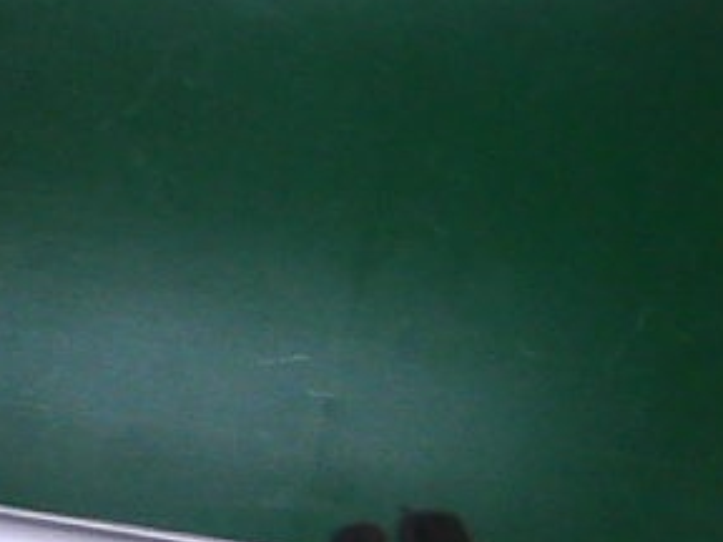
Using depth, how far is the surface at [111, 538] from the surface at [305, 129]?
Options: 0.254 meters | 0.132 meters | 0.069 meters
0.132 meters
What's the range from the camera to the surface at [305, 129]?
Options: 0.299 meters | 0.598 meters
0.299 meters
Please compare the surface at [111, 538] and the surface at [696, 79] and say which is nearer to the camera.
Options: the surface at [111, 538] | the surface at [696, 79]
the surface at [696, 79]
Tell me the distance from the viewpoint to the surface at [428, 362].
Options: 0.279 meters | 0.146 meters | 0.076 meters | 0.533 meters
0.279 meters
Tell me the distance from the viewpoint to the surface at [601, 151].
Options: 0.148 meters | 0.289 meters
0.289 meters
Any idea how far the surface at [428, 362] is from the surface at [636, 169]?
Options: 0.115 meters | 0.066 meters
0.066 meters
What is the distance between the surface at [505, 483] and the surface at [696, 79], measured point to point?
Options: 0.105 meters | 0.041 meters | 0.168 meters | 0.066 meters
0.105 meters
